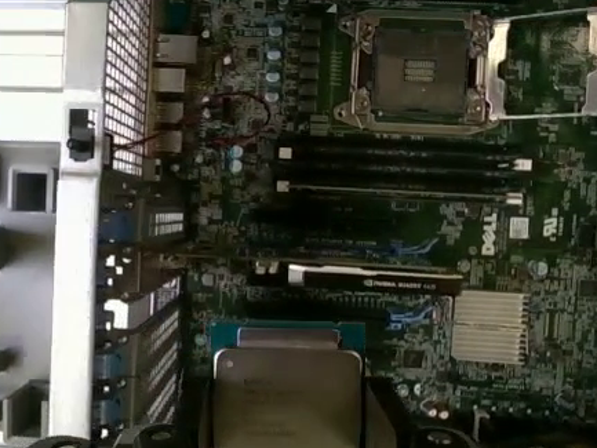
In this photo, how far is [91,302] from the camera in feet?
0.66

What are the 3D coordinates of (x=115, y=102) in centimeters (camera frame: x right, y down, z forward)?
(-8.3, -5.5, 24.2)

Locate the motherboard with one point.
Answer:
(575, 268)

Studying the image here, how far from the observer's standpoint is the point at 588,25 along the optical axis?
35.5cm

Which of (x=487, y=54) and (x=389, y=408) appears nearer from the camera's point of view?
(x=389, y=408)

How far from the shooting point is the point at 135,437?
0.361 feet

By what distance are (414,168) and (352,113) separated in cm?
5.2

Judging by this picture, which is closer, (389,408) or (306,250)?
(389,408)

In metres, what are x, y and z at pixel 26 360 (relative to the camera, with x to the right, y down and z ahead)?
(-0.192, 0.097, 0.368)

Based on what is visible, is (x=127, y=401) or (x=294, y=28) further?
(x=294, y=28)

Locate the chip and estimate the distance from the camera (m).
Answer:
(287, 425), 0.157 m

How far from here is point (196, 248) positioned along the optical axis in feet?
1.03

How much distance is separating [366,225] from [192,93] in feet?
0.46

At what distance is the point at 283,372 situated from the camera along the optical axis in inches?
6.19

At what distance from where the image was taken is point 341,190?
0.35m

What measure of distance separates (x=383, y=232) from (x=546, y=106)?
0.13 meters

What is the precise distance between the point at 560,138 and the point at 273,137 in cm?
18.0

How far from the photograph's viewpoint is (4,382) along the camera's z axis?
0.37 meters

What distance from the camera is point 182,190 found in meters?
0.35
